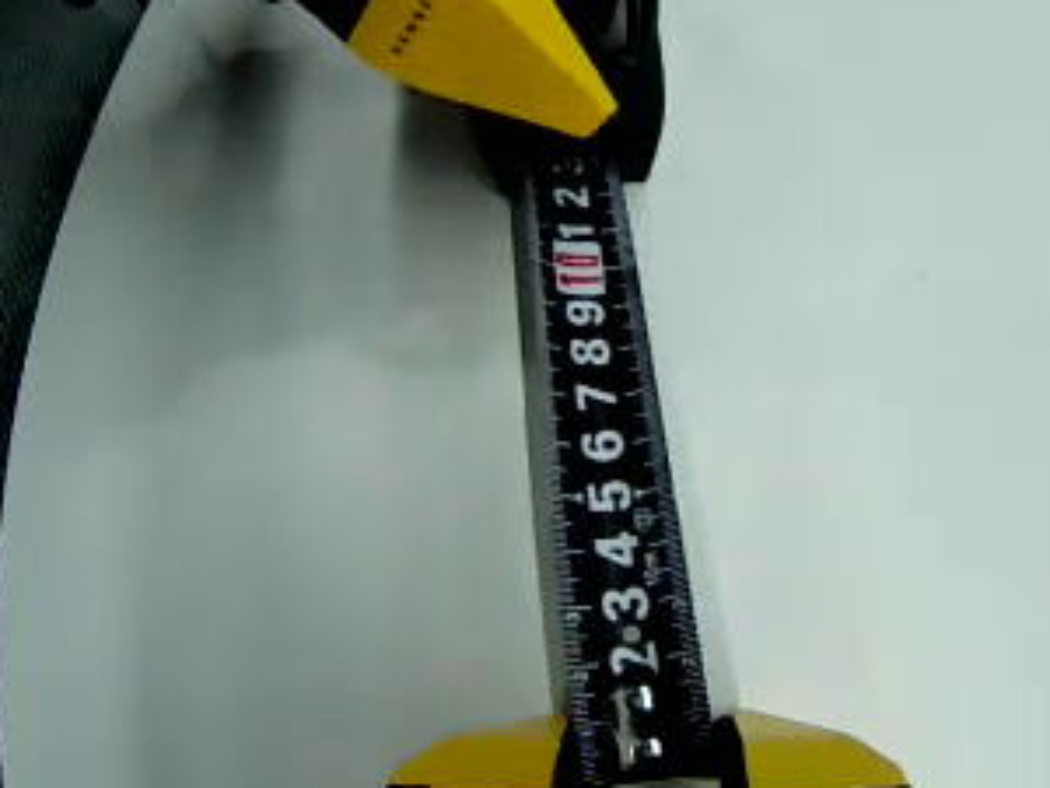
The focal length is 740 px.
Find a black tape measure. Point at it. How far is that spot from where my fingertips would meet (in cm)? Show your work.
Where the fingertips would meet: pixel (650, 710), depth ≈ 12.5 cm
Black tape measure: pixel (617, 586), depth ≈ 12.3 cm
Ahead = object depth - fingertip depth = 12.3 - 12.5 = -0.2 cm
Right of the fingertips ≈ -0.6 cm
Down from the fingertips ≈ -2.5 cm
Distance = sqrt(ahead^2 + right^2 + down^2) = sqrt((-0.2)^2 + (-0.6)^2 + (-2.5)^2) = 2.6 cm
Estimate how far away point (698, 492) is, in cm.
14.3
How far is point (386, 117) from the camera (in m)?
0.190
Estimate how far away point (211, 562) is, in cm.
14.0
